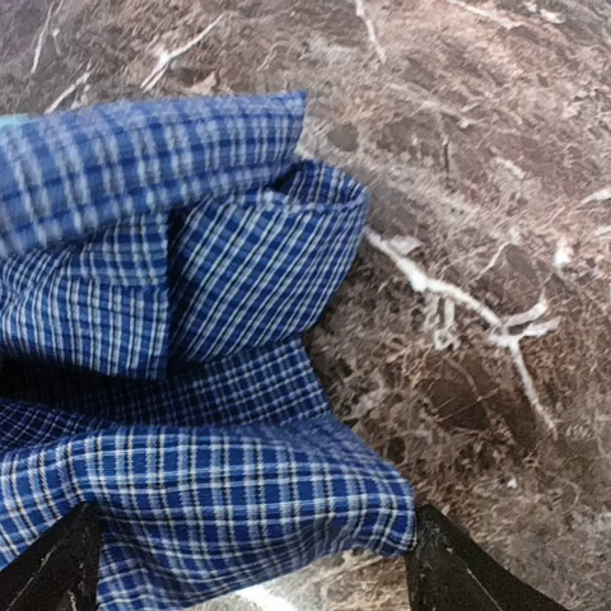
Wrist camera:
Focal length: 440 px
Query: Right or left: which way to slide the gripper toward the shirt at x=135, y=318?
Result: left
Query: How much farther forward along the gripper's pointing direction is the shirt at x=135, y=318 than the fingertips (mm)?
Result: 49 mm
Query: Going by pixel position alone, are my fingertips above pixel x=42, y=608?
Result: yes
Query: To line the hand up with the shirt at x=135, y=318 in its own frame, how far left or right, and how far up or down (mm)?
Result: left by 34 mm / up by 30 mm
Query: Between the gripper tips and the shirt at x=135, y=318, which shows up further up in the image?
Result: the shirt at x=135, y=318
